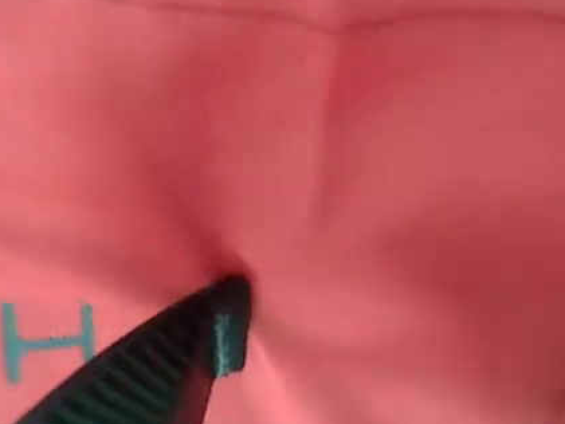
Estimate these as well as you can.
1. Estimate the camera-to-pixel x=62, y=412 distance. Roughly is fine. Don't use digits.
nine centimetres
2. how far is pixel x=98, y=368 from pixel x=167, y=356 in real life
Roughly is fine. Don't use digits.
one centimetre
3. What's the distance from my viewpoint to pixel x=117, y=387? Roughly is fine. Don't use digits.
ten centimetres
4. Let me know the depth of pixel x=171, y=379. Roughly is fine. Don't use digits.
ten centimetres
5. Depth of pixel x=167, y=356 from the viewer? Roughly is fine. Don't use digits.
ten centimetres
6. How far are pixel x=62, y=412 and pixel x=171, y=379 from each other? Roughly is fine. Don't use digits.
two centimetres
